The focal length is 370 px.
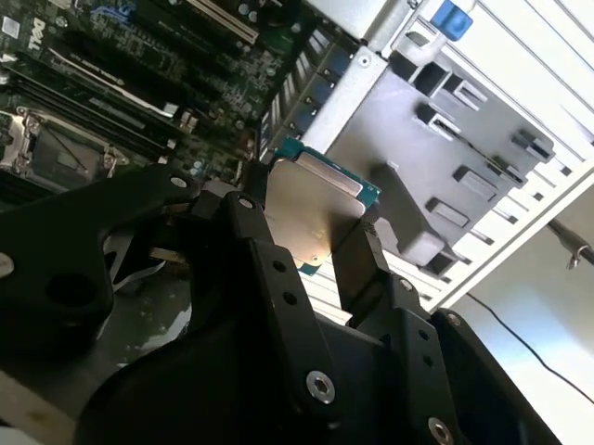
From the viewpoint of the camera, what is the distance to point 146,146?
1.175ft

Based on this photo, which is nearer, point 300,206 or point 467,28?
point 300,206

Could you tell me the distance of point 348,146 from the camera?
0.394m

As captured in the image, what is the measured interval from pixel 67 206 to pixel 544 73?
448 mm

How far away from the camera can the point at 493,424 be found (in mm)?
87

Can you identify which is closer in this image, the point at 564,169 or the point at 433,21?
the point at 433,21

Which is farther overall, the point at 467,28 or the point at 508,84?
the point at 508,84

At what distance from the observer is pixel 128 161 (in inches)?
14.55

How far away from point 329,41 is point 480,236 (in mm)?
357

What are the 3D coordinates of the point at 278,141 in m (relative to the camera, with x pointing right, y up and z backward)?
(-0.012, 0.056, -0.256)

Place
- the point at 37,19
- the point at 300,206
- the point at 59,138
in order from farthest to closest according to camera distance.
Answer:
1. the point at 59,138
2. the point at 37,19
3. the point at 300,206

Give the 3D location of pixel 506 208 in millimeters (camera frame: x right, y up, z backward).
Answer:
(264, 17, -459)

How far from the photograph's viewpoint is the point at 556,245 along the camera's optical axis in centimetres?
71.3

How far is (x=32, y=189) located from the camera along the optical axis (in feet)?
1.246

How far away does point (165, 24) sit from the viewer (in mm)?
305

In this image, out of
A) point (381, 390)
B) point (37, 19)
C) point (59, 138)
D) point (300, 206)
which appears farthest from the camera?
point (59, 138)

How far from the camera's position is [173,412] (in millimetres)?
57

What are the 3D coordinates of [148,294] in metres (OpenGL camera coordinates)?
(-0.167, -0.082, -0.413)

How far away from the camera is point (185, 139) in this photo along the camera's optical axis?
14.21 inches

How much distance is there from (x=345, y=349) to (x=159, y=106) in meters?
0.252

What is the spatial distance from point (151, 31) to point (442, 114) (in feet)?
0.933

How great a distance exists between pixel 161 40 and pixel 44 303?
12.38 inches

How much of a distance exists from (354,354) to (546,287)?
2.914ft
